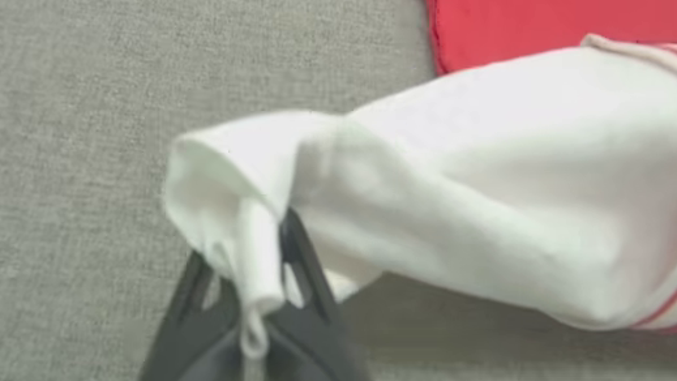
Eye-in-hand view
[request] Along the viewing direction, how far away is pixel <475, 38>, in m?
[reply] approximately 0.243 metres
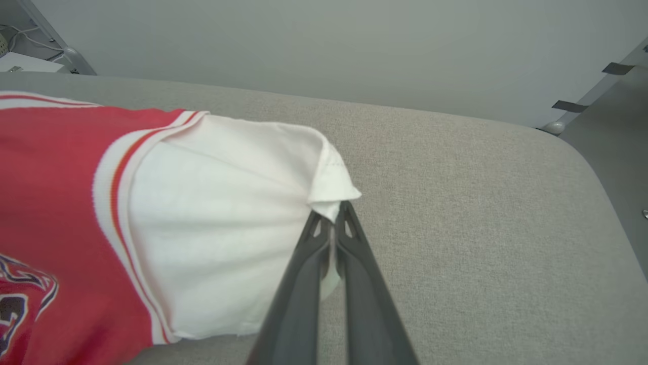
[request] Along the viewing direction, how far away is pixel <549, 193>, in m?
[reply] approximately 0.290 metres
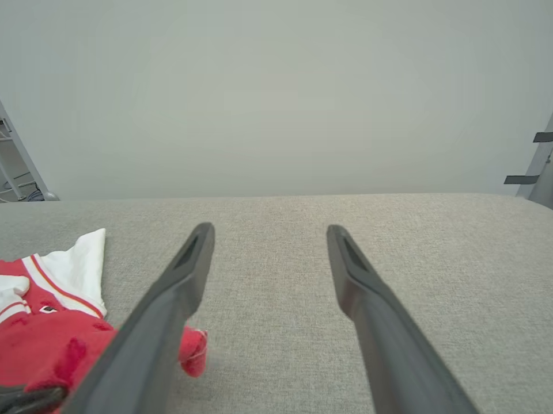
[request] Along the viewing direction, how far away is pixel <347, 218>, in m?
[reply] approximately 0.376 metres
